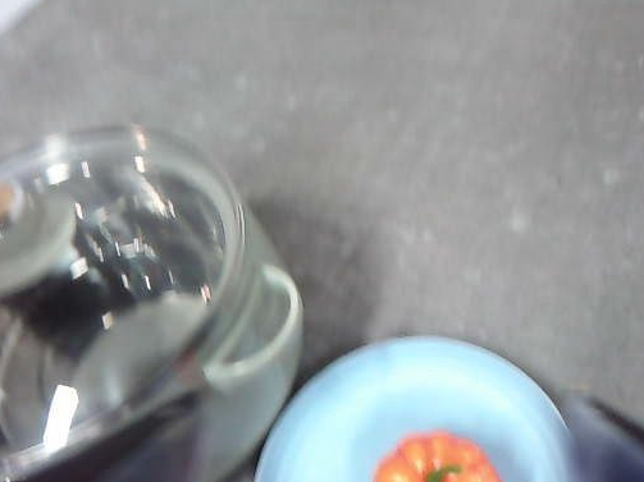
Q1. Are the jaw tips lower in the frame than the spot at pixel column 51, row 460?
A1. No.

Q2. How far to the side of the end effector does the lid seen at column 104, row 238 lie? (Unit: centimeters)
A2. 20.3 centimetres to the left.

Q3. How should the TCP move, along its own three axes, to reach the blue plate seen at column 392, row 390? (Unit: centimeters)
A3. 0.5 centimetres to the right, 13.4 centimetres down, 23.1 centimetres forward.

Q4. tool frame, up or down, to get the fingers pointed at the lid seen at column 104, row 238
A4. Down.

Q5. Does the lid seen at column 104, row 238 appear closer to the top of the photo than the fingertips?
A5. Yes.

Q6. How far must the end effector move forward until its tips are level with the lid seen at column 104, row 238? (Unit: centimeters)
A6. 28.9 centimetres.

